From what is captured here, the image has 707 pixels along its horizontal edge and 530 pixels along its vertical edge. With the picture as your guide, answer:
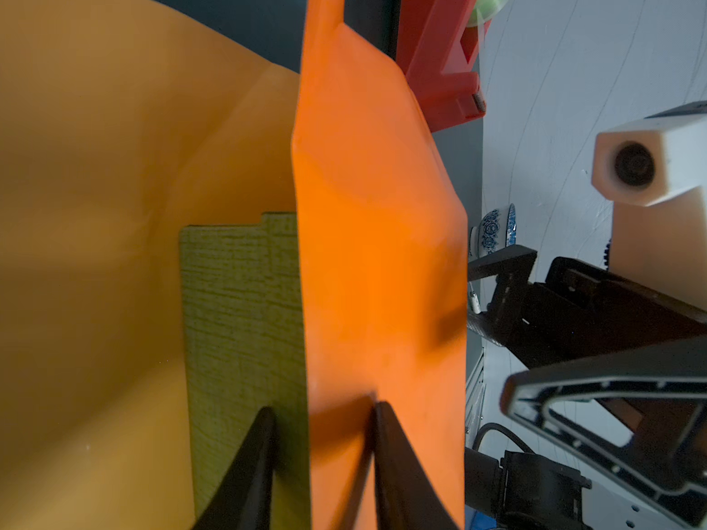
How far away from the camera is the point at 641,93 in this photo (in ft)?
1.723

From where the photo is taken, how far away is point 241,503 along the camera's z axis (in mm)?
62

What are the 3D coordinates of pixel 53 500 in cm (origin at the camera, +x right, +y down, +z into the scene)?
(-8.9, 6.5, 8.3)

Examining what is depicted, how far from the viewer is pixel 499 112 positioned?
0.609 metres

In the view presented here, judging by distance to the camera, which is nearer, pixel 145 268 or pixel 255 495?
pixel 255 495

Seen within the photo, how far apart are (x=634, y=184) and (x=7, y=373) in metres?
0.238

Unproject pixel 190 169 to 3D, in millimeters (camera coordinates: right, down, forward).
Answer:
(-63, -34, 110)

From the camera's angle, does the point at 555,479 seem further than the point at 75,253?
Yes

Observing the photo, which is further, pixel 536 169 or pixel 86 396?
pixel 536 169

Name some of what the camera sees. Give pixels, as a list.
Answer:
- olive-green gift box (241, 320)

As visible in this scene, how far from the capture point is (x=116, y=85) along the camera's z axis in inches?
3.41

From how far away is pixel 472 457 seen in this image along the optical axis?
42.2 cm

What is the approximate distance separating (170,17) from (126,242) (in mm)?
77

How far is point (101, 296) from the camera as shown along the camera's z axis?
0.292 feet

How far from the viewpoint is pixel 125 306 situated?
0.312 ft

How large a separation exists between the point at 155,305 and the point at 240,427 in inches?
1.98

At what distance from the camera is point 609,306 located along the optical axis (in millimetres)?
177

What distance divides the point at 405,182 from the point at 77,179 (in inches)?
4.02
